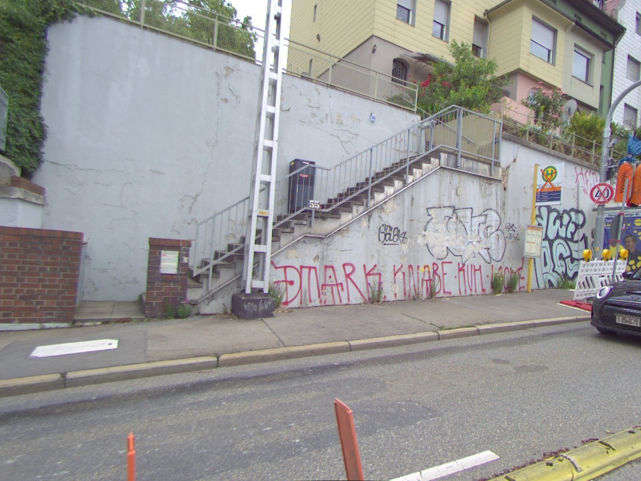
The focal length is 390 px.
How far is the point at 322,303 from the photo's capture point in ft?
26.8

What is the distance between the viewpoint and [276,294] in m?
7.72

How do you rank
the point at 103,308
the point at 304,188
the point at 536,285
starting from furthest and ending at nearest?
the point at 536,285 > the point at 304,188 > the point at 103,308

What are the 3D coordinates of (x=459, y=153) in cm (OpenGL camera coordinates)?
(367, 221, -1023)

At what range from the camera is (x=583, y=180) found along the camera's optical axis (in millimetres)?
13105

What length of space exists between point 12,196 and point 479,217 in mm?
9818

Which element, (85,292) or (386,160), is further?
(386,160)

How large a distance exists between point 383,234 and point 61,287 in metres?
6.10

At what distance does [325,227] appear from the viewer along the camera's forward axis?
8.31m

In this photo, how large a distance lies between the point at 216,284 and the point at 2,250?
119 inches

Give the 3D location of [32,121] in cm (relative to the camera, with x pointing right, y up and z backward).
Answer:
(-513, 205, -739)

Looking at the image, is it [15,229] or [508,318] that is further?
[508,318]

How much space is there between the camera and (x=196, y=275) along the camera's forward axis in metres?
7.09

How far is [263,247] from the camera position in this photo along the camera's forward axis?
715cm

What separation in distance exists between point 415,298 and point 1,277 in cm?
746

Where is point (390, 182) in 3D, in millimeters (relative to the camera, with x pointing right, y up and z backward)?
(1638, 1293, -9143)

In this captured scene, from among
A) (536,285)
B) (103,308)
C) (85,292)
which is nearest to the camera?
(103,308)

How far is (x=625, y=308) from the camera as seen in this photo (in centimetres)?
634

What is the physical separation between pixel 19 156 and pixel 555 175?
11.9m

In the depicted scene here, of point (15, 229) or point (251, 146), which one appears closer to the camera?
point (15, 229)

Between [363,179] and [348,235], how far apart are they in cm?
203

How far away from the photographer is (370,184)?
30.3ft

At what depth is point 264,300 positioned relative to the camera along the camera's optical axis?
277 inches
